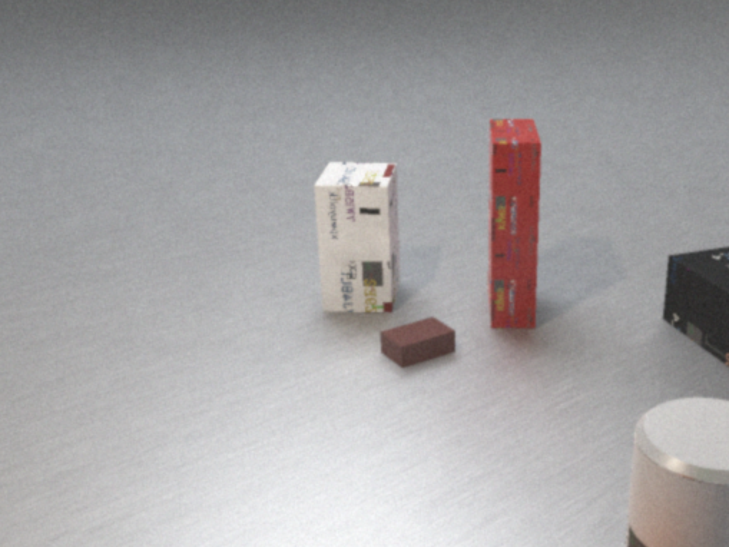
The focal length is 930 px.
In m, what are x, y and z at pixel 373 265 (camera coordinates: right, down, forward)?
(0.008, -0.007, 0.826)

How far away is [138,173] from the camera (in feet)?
4.286

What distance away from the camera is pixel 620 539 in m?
0.528

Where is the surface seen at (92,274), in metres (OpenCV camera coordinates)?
(-0.271, 0.001, 0.962)

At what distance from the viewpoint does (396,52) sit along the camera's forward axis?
2263 mm

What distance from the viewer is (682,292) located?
2.510 feet

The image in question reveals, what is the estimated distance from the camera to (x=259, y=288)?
2.983ft

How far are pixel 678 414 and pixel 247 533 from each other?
26.5cm

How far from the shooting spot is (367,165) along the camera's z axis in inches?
33.84

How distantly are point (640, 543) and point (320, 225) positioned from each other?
452mm

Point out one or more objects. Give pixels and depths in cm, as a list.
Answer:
- box (358, 236): 81.8 cm
- can (711, 510): 40.4 cm

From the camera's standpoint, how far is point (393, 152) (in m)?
1.375

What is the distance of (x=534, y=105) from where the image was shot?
5.444 feet
